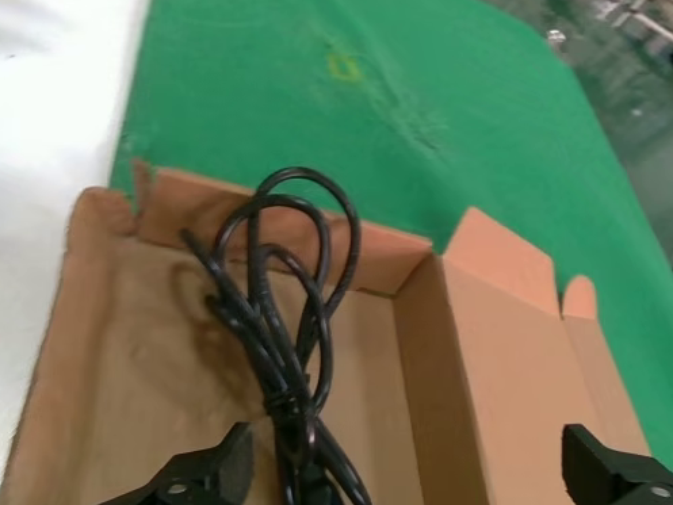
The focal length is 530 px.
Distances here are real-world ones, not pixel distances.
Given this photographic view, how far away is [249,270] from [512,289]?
21.6 centimetres

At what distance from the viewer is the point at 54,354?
22.0 cm

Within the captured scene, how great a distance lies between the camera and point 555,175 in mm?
583

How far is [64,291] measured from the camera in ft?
0.76

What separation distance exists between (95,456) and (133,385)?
0.04 meters

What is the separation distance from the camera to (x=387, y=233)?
32.7 centimetres

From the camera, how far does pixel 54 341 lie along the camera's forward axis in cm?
22.1

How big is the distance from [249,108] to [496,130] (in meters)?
0.29

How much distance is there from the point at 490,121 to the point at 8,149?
0.45m

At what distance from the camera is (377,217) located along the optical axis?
15.97 inches

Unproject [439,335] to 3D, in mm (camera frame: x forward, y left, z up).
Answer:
(322, -63, -50)

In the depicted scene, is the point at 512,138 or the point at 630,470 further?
the point at 512,138

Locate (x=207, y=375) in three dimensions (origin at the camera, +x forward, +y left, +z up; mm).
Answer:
(283, 66, -64)

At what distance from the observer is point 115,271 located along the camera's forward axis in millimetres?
285

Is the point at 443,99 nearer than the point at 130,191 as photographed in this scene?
No

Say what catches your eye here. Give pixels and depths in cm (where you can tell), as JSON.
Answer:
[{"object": "box floor", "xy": [110, 348], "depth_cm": 26.6}, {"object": "cord", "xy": [294, 306]}]

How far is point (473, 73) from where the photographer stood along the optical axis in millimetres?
613

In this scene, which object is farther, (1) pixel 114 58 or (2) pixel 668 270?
(2) pixel 668 270
